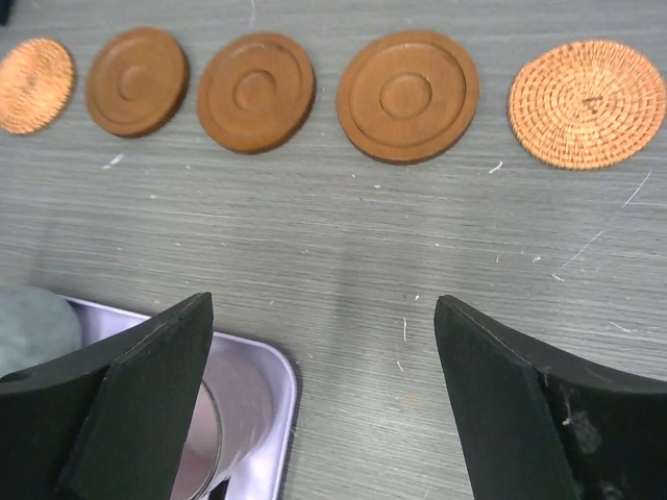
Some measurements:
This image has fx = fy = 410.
How far sideways must you move the gripper to be aligned with the woven coaster at pixel [587, 103]? Measure in centimetres.
18.6 centimeters right.
How far left or right of the fingertips is the lavender rectangular tray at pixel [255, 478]? Measure in centimetres.
5.2 centimeters left.
Give the along-axis distance from the fingertip plane to the woven coaster at pixel [587, 103]. Measure in centimetres.
18.4 centimeters.
